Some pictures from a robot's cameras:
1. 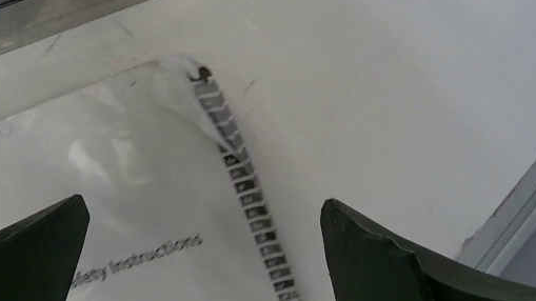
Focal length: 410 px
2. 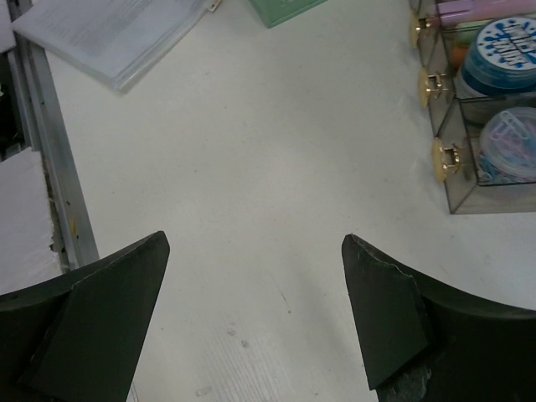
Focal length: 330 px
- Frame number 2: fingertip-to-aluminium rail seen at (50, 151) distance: 416 millimeters
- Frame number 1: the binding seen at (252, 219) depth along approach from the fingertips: 46 millimeters
